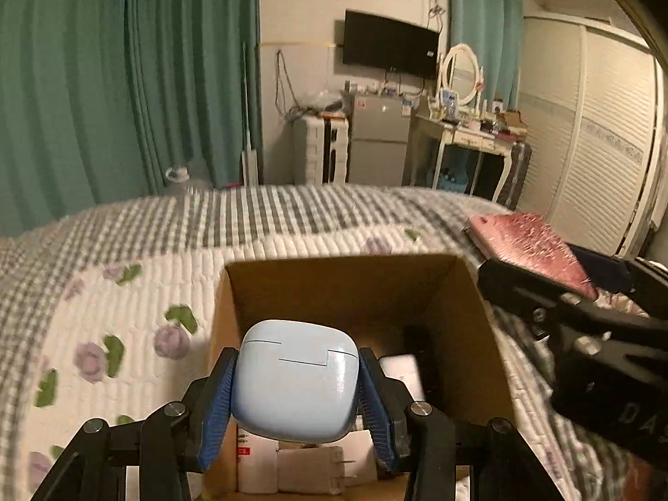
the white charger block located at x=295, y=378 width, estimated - 4.3 centimetres
